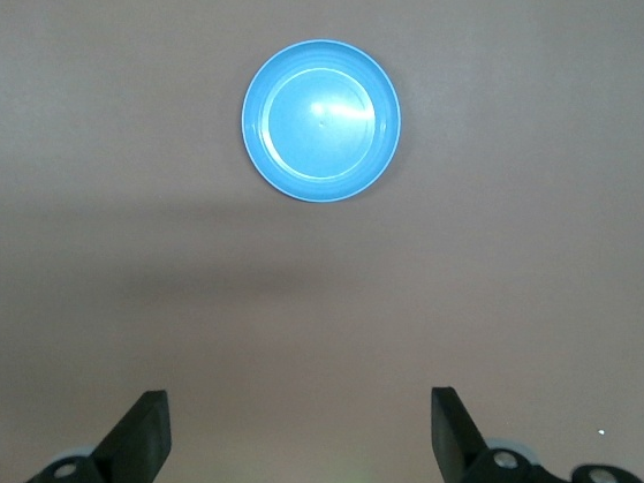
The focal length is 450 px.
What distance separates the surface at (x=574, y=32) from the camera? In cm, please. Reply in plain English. The surface at (x=574, y=32) has a depth from the camera of 53.9 centimetres.
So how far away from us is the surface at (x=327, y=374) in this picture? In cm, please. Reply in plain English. The surface at (x=327, y=374) appears at a camera distance of 64.8 centimetres.
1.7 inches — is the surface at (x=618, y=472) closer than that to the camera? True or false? False
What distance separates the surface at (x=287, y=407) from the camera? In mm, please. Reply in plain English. Relative to the camera, the surface at (x=287, y=407) sits at a depth of 662 millimetres.
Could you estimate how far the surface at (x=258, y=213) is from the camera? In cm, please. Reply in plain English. The estimated depth of the surface at (x=258, y=213) from the camera is 60.2 centimetres.
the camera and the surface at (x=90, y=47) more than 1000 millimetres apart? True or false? False
